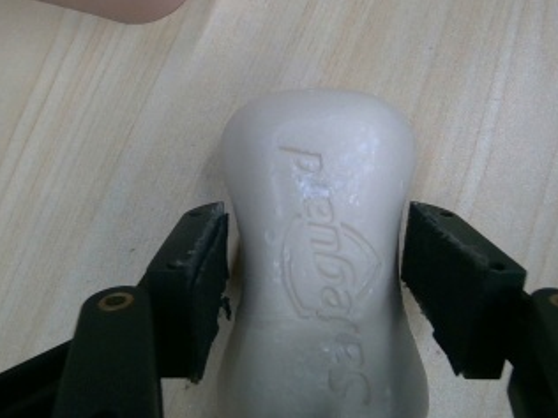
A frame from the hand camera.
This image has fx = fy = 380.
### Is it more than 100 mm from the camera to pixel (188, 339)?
No.

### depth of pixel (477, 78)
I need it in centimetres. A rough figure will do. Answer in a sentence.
Measured from the camera, pixel (477, 78) is 12 cm away.

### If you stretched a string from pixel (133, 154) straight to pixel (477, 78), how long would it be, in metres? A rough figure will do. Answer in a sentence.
distance from pixel (133, 154) to pixel (477, 78) is roughly 0.11 m

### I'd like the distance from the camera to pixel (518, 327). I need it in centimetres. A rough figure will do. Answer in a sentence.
In this image, the depth of pixel (518, 327) is roughly 7 cm.

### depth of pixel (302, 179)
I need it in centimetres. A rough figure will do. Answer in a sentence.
The camera sees pixel (302, 179) at a depth of 8 cm.

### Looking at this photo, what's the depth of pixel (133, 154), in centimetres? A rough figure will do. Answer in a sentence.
The camera is separated from pixel (133, 154) by 12 cm.

